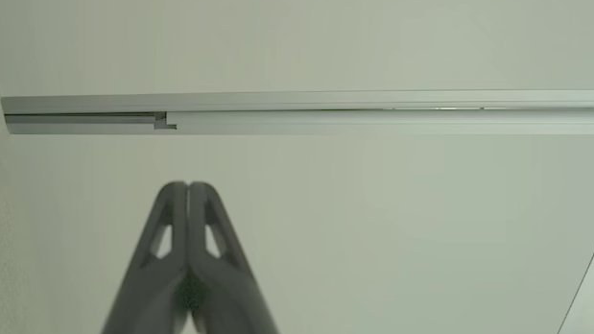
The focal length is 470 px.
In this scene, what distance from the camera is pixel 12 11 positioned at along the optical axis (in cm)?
57.5

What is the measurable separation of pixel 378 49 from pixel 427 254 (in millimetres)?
397

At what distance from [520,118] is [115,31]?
62.1cm

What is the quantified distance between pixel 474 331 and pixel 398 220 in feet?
1.09

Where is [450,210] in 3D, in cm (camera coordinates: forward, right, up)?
(86.4, 25.2, -7.2)

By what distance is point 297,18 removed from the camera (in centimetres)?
65.8

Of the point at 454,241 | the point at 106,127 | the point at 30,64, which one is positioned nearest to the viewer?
the point at 30,64

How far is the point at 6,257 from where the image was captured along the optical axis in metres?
0.35

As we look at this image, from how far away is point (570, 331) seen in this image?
1055 millimetres

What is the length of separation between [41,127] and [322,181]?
0.46m

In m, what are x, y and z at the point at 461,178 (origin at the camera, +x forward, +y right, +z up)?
(0.837, 0.260, -0.016)

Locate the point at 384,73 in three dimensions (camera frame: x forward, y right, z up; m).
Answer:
(0.721, 0.122, 0.137)

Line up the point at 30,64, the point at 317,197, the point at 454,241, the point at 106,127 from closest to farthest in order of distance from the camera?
the point at 30,64
the point at 106,127
the point at 317,197
the point at 454,241

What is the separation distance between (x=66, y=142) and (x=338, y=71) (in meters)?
0.43

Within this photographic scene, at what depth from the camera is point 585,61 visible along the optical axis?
0.77m

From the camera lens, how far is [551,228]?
919 mm

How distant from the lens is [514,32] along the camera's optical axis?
0.72 metres

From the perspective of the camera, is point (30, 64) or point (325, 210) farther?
point (325, 210)

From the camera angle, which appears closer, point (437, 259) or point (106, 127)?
point (106, 127)

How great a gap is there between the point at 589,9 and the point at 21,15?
0.78m

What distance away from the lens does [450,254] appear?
91.0 centimetres

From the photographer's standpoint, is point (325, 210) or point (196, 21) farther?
point (325, 210)

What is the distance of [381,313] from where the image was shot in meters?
0.96
